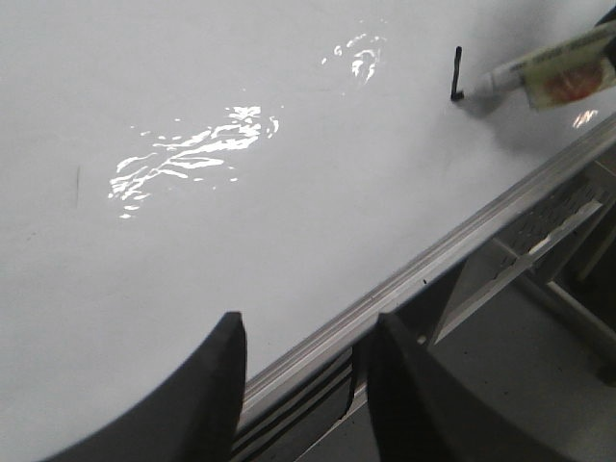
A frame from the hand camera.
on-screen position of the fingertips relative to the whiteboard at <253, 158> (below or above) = below
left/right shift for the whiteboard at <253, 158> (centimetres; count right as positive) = -2.5
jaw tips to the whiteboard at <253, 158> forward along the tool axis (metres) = 0.130
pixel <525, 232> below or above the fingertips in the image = above
